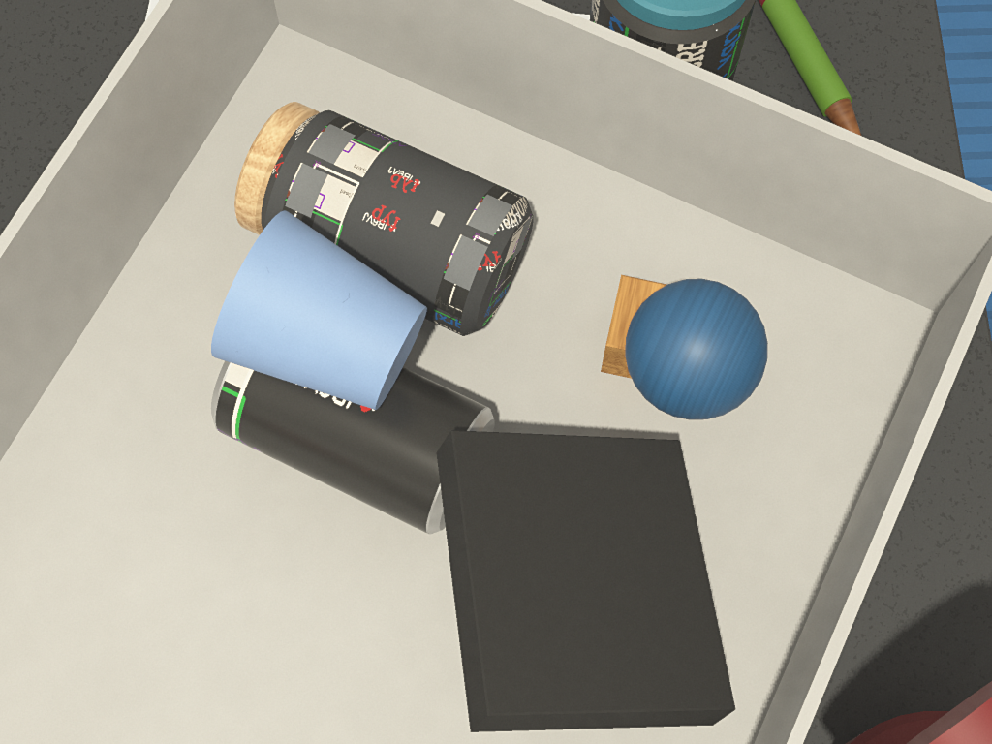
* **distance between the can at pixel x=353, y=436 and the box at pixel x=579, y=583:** 5.0 inches
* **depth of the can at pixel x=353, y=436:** 27.6 inches
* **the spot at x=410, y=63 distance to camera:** 32.3 inches
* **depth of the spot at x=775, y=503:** 29.8 inches
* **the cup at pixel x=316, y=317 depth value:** 25.8 inches
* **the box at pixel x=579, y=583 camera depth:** 25.9 inches
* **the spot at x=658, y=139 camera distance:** 30.4 inches
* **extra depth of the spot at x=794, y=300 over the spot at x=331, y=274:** 5.2 inches
